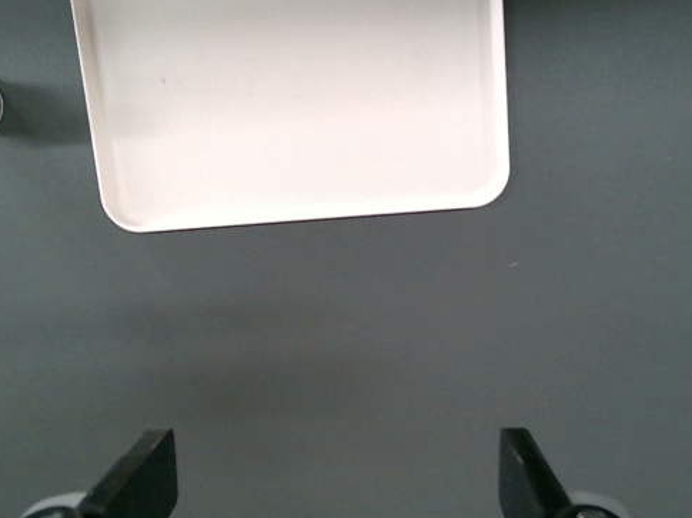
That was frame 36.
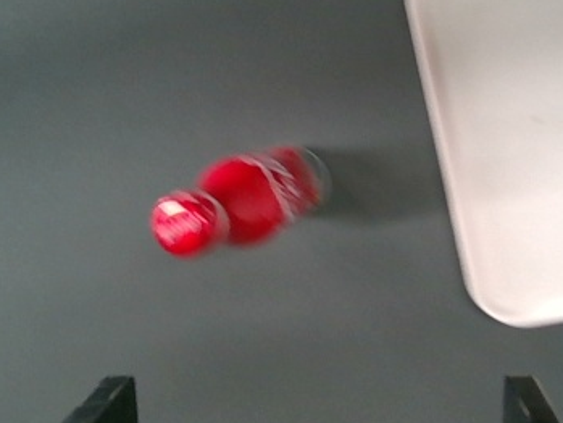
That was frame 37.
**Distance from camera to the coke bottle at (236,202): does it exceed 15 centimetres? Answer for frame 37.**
Yes.

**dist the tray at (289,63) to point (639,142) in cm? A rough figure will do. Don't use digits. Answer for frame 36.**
Thirty-three centimetres.

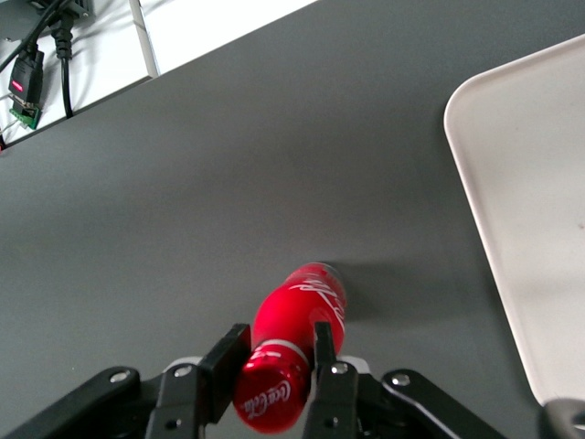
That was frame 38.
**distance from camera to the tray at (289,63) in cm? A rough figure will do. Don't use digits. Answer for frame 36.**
Fifty centimetres.

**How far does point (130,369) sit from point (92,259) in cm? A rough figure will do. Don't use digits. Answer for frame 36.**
Eleven centimetres.

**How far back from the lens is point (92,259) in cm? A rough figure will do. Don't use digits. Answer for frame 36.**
Fifty-three centimetres.

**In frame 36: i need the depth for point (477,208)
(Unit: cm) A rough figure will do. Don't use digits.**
Fifty-one centimetres.

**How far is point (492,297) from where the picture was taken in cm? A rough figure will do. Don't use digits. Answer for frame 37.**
Forty-four centimetres.

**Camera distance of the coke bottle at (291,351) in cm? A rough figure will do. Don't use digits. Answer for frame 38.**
Thirteen centimetres.

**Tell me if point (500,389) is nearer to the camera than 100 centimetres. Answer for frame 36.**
Yes.

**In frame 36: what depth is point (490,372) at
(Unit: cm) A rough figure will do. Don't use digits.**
Fifty-four centimetres.

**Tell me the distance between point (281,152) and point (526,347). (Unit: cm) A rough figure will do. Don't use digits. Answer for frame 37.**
Twenty-two centimetres.

